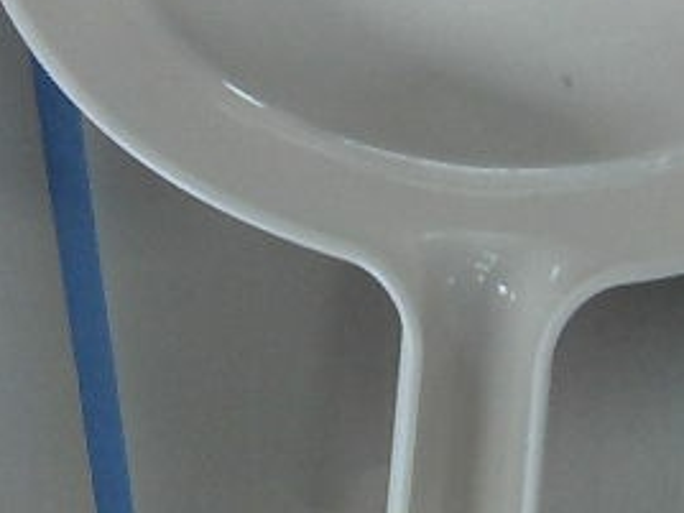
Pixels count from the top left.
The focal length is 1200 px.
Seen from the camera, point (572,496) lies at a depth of 30.9 cm.
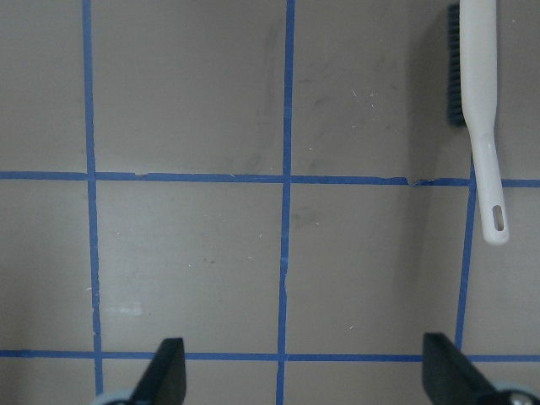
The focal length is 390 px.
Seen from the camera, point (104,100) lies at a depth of 47.5 cm.
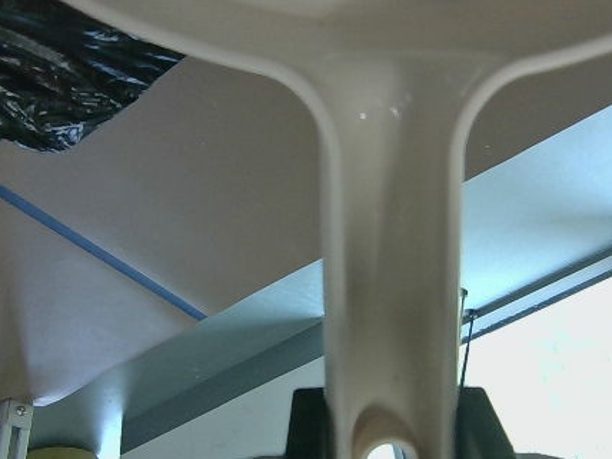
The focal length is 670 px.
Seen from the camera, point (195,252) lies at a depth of 52.3 cm.
